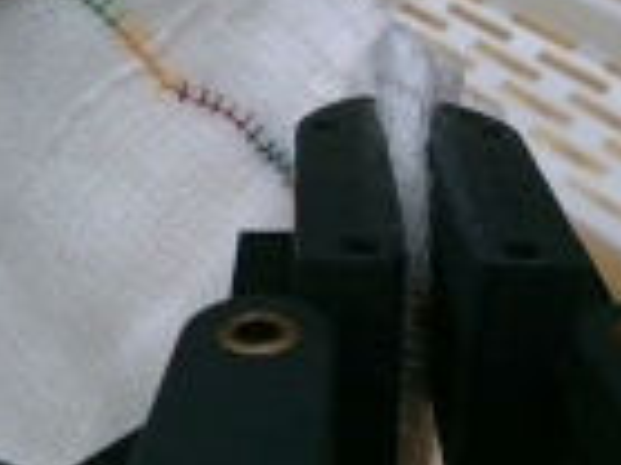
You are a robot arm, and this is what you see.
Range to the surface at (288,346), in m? 0.069 m.
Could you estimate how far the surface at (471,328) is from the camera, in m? 0.078 m.
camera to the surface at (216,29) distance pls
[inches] 5.1 in.
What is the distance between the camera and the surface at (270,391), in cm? 6.4 cm.
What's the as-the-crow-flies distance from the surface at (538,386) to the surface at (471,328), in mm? 7 mm.
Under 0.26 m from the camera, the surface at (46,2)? Yes.
